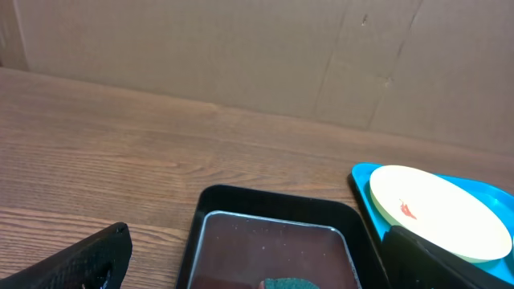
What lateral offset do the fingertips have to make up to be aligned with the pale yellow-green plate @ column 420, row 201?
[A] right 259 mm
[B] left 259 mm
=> [A] right 259 mm
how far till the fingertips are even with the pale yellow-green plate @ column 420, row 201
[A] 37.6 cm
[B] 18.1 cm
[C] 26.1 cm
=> [C] 26.1 cm
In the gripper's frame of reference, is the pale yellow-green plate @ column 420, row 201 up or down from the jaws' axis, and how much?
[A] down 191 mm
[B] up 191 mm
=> [A] down 191 mm
